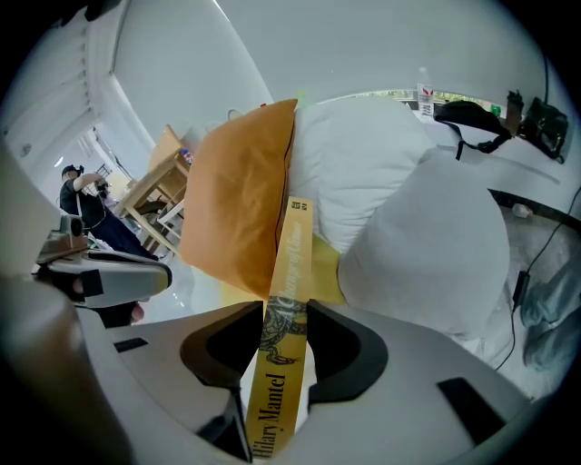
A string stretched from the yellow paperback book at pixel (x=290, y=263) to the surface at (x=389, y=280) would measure 15 centimetres.
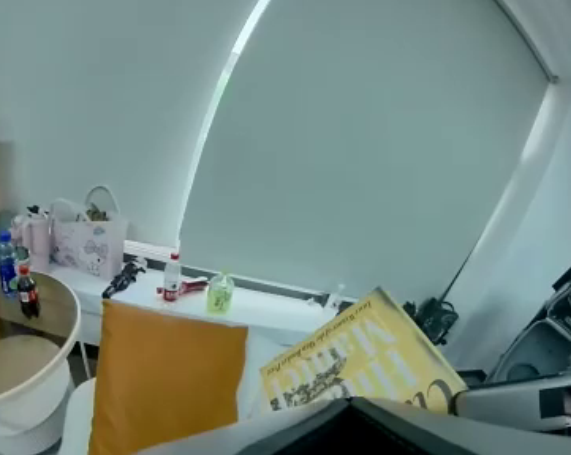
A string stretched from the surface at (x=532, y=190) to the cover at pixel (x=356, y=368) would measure 178 centimetres.
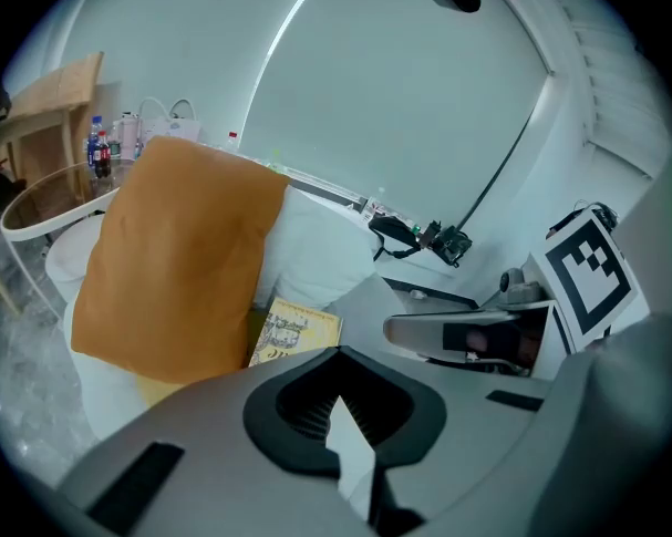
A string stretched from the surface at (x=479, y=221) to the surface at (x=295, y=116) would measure 153 centimetres.
